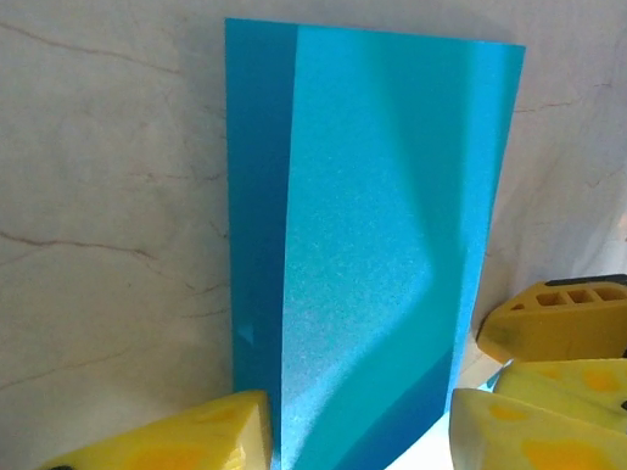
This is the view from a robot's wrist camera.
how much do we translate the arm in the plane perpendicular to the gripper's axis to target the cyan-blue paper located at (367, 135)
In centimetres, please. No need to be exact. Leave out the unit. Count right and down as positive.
[+0, -5]
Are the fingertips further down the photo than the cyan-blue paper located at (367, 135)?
yes
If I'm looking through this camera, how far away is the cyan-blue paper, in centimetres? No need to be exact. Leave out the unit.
8
